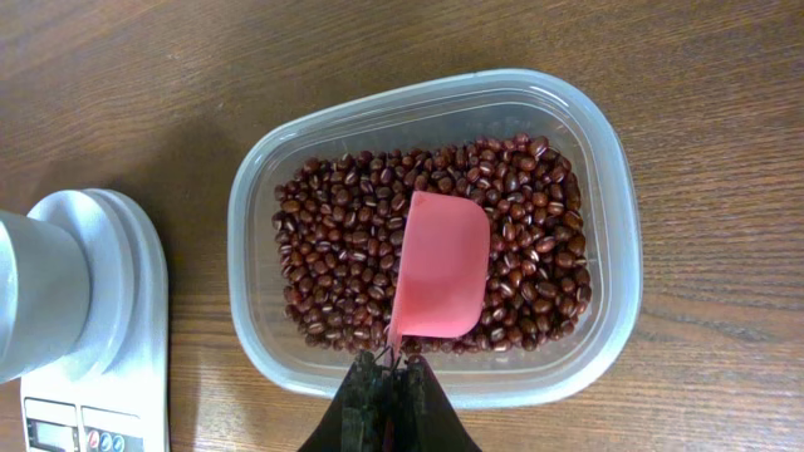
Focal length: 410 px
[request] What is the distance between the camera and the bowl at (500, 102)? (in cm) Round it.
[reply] 15 centimetres
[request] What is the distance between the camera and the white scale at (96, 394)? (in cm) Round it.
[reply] 29 centimetres
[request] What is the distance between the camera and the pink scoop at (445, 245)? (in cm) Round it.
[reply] 11 centimetres
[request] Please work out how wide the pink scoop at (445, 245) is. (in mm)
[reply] 24 millimetres
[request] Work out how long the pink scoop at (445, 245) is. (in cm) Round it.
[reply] 4 centimetres
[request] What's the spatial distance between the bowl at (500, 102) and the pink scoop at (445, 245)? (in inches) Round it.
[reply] 3 inches
